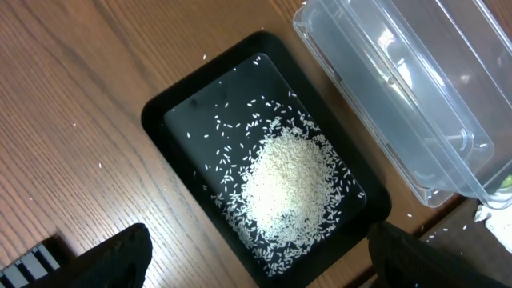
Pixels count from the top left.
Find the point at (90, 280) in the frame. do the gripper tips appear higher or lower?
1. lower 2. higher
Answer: 2.
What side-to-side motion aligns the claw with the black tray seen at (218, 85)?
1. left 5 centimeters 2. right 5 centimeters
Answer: 1.
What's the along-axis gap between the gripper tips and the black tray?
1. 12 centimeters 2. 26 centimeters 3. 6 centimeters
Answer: 2.
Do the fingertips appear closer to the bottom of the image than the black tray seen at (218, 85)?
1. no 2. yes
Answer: 2.
